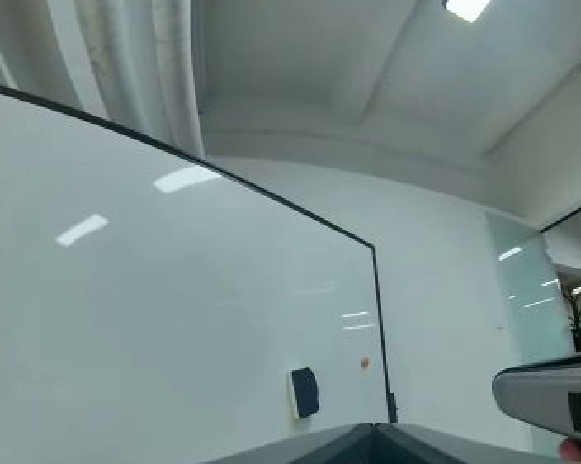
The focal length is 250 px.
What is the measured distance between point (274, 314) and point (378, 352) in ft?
1.395

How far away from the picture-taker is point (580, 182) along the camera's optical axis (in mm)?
1423

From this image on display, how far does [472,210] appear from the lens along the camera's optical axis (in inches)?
69.01

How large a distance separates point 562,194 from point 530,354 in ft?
5.725

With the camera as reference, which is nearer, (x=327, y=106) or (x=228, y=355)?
(x=228, y=355)

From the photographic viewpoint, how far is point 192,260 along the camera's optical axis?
1.722 ft

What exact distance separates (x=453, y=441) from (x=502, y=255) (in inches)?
87.73

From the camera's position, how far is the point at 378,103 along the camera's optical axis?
2.190 m

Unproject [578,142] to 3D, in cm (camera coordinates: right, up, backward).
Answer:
(261.0, 115.7, -142.8)

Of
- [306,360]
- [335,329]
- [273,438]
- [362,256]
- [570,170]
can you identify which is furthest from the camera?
[570,170]

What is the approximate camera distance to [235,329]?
1.677ft

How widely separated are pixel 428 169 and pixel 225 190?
213.1cm

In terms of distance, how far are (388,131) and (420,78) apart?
550 mm

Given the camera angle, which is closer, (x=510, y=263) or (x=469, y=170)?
(x=510, y=263)

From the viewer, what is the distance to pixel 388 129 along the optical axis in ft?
7.397

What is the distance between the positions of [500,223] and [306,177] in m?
1.736

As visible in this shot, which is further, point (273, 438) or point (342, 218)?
point (342, 218)

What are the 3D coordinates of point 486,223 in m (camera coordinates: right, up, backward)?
(1.600, 0.162, -1.698)

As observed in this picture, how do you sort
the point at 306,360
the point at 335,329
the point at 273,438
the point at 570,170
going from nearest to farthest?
1. the point at 273,438
2. the point at 306,360
3. the point at 335,329
4. the point at 570,170

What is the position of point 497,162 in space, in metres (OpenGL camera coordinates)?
(2.263, 0.974, -2.277)

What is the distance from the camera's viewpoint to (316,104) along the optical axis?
221.0 centimetres

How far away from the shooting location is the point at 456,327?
3.882ft

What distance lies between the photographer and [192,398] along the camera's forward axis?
398 millimetres
